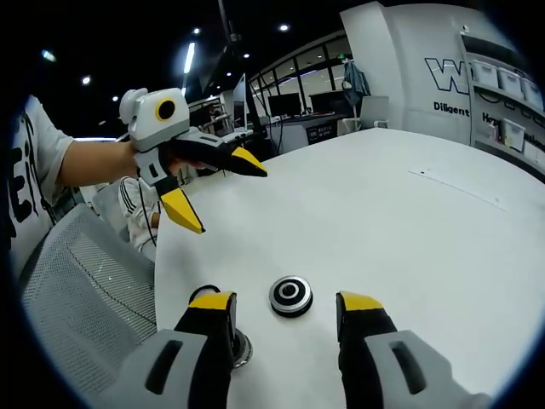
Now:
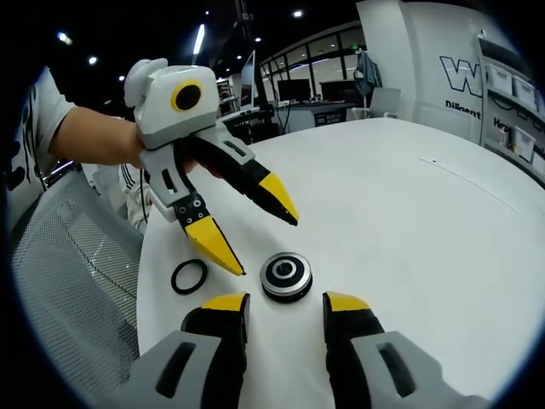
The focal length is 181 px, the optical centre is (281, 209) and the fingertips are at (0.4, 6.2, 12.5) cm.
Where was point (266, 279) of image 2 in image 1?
[274, 299]
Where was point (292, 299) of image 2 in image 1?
[296, 314]
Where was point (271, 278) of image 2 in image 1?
[278, 298]
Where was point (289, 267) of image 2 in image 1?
[292, 288]
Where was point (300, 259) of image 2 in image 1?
[301, 281]
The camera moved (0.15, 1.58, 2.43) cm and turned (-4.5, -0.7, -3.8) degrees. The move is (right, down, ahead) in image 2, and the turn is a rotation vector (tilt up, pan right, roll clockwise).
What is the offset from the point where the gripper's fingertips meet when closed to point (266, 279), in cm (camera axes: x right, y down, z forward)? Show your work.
Match in image 1: (274, 299)
Lens distortion: small
Corrected for the turn = (274, 299) rotated by (4.5, 0.7, 3.8) degrees = (271, 281)
Shift in x = 271 - 266 = 5 px, too small to triangulate
Depth by eye ≈ 13.2 cm
Right of the camera ≈ -1.1 cm
Down from the camera ≈ 5.4 cm
Offset = (right, down, depth) - fingertips = (-1.1, 5.4, 13.2) - (0.4, 6.2, 12.5) = (-1.5, -0.8, 0.7) cm
Between the fingers? maybe
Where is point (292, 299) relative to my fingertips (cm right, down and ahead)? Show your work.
Match in image 1: (296, 314)
Lens distortion: too large to triangulate
Depth by eye ≈ 12.8 cm
Right of the camera ≈ 0.9 cm
Down from the camera ≈ 6.9 cm
Offset = (right, down, depth) - fingertips = (0.9, 6.9, 12.8) - (0.4, 6.2, 12.5) = (0.5, 0.7, 0.3) cm
Between the fingers? yes
